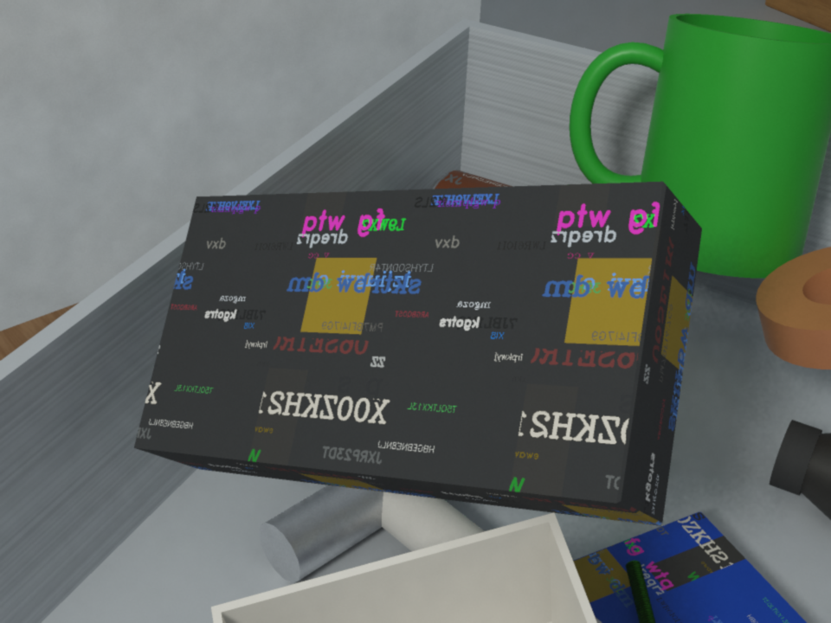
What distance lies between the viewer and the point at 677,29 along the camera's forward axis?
1.730 feet

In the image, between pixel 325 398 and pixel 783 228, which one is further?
pixel 783 228

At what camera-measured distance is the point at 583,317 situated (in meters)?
0.343

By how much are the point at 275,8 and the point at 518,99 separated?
0.246 meters

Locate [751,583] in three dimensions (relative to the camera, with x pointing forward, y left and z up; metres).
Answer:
(0.472, -0.130, -0.105)

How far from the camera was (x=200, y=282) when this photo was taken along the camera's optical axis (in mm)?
422

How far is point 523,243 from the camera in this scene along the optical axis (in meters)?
0.361

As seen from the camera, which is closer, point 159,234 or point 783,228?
point 783,228

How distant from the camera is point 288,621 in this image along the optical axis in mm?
369

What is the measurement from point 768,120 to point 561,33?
2349mm

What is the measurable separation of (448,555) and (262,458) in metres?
0.067

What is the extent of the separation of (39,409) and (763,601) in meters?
0.278

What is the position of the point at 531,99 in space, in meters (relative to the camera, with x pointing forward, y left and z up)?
(0.661, -0.062, 0.114)

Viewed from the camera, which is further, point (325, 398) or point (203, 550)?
point (203, 550)

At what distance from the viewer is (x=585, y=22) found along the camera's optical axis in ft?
9.317

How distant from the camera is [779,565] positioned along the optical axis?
50.8cm

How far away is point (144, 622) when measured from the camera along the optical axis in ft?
1.549
